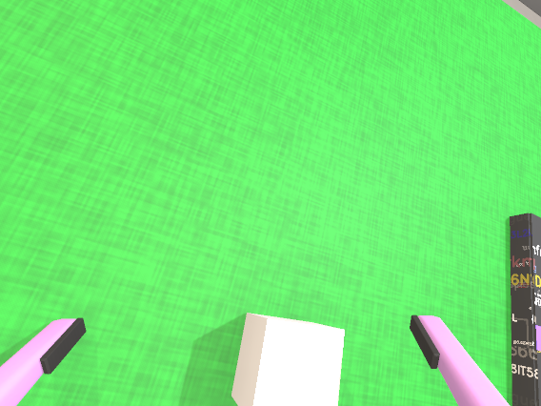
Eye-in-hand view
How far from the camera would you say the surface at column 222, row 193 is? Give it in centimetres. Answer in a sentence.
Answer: The surface at column 222, row 193 sits 11.9 cm from the camera.
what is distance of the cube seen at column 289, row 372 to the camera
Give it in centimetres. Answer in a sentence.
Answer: In camera coordinates, the cube seen at column 289, row 372 has a depth of 8.7 cm.
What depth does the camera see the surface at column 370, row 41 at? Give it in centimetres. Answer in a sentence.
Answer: Seen from the camera, the surface at column 370, row 41 lies at a depth of 16.5 cm.
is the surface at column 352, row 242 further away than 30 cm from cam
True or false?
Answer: False
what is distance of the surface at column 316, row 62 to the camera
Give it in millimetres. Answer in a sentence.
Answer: Measured from the camera, the surface at column 316, row 62 is 149 mm away.
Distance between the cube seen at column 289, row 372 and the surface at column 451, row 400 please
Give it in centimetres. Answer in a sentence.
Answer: The segment joining the cube seen at column 289, row 372 and the surface at column 451, row 400 has a length of 9.0 cm.
